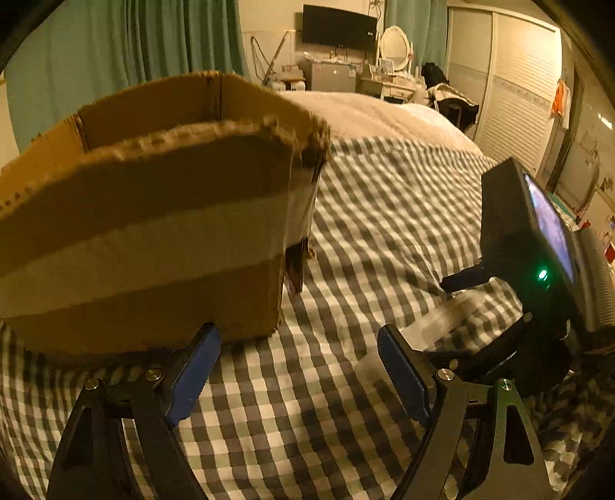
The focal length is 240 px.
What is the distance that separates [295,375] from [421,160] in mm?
345

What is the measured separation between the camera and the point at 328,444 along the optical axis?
4.71 inches

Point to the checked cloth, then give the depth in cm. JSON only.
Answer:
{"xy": [365, 215], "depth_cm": 25.4}

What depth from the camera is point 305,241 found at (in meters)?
0.11

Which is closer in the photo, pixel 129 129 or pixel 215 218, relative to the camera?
pixel 215 218

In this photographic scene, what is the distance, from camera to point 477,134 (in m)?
1.66

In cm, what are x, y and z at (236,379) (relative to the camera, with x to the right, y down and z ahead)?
(-4.1, 7.8, 14.2)

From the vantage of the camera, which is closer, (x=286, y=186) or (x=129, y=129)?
(x=286, y=186)

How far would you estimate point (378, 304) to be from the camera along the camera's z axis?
7.66 inches

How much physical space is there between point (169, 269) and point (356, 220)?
8.17 inches

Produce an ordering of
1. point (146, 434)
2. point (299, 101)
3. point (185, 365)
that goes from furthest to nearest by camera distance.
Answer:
1. point (299, 101)
2. point (185, 365)
3. point (146, 434)

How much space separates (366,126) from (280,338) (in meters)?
0.36

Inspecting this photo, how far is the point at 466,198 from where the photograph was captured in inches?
11.05

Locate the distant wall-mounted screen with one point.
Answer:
[338,27]

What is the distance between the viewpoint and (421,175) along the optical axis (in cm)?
29.7

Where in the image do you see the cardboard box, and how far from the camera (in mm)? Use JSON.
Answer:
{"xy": [153, 215], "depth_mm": 64}

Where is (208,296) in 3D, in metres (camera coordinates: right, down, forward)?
(-0.041, 0.015, 0.102)

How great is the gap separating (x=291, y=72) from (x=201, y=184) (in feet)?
6.75

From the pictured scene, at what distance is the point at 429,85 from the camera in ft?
5.50

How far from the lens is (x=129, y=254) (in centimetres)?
7.0
